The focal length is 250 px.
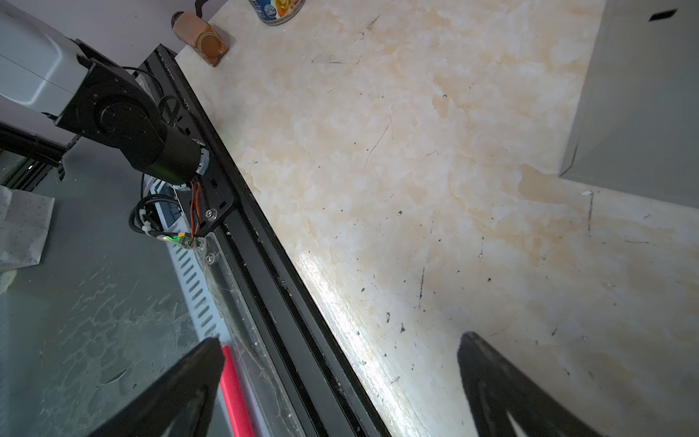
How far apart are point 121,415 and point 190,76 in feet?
1.593

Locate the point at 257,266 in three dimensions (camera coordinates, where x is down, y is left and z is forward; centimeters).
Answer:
(6.3, 9.3, 27.8)

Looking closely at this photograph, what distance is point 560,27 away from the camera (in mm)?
233

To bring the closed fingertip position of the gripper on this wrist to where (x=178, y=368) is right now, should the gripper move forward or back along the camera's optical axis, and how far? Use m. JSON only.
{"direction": "back", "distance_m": 0.020}

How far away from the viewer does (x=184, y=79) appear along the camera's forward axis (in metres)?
0.434

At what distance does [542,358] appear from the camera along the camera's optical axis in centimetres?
17.7

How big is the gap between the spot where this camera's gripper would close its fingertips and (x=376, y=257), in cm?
14.6

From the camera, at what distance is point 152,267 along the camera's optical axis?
0.326m

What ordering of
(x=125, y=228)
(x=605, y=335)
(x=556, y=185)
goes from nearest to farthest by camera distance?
(x=605, y=335) < (x=556, y=185) < (x=125, y=228)

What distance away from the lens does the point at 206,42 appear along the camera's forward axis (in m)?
0.376

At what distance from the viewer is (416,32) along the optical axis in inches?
11.32

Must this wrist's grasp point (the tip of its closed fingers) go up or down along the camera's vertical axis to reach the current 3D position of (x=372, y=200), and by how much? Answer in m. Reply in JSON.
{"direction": "up", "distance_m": 0.056}

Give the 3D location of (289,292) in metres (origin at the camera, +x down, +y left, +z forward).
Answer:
(0.086, 0.053, 0.263)

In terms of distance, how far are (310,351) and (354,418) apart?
6.2 centimetres

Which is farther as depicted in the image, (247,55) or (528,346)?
(247,55)

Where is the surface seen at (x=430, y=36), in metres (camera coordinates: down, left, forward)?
(-0.182, -0.104, 0.280)

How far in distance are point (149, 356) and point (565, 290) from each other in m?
0.420

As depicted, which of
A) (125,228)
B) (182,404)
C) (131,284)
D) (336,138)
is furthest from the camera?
(125,228)

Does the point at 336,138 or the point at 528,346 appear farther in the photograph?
the point at 336,138

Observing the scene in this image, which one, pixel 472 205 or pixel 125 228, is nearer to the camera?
pixel 472 205

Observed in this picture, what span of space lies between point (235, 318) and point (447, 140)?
0.281 metres

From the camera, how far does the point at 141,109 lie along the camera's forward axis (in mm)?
234

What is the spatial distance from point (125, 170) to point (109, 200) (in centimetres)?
5.0

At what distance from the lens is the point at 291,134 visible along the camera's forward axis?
0.311 m

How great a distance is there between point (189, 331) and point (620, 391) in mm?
373

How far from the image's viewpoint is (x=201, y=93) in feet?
1.304

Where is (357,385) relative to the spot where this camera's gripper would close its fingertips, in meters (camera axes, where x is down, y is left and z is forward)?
(0.096, -0.017, 0.120)
